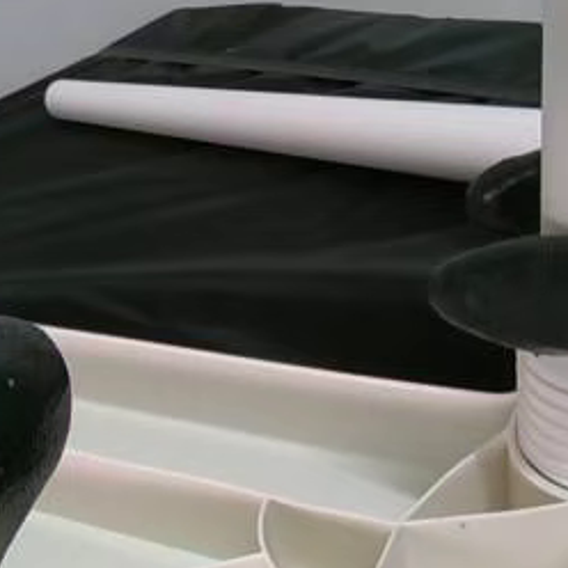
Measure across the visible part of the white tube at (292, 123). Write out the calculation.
Actual size ~ 3.0 cm
Edges: (290, 155), (294, 95)
Size in the image = sqrt((294 - 290)**2 + (155 - 95)**2) = 60 px
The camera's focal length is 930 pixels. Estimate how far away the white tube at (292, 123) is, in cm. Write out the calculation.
Depth = focal length * actual size / size in the image = 930 * 3.0 / 60 = 46.5 cm
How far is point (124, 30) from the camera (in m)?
0.740
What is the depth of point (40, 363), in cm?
9.5
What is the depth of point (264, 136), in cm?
48.1
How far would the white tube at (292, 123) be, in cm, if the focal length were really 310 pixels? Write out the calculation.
Depth = focal length * actual size / size in the image = 310 * 3.0 / 60 = 15.5 cm
